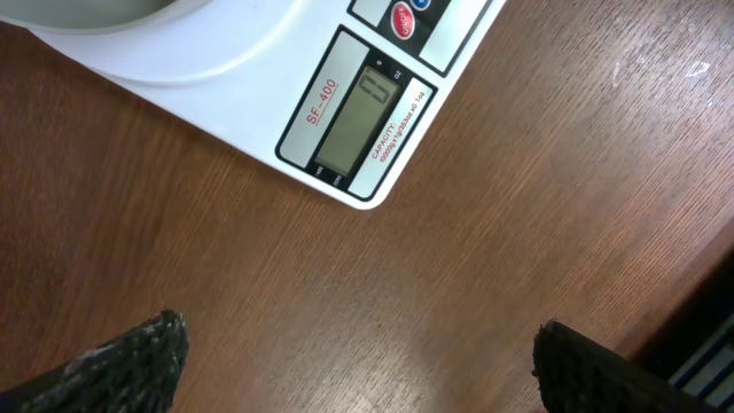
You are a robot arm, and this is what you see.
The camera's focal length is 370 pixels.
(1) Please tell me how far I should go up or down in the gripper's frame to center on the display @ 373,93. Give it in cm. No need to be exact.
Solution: 4 centimetres up.
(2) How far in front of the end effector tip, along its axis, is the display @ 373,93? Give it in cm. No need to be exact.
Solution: 11 centimetres.
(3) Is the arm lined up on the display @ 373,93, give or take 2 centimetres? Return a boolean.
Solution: False
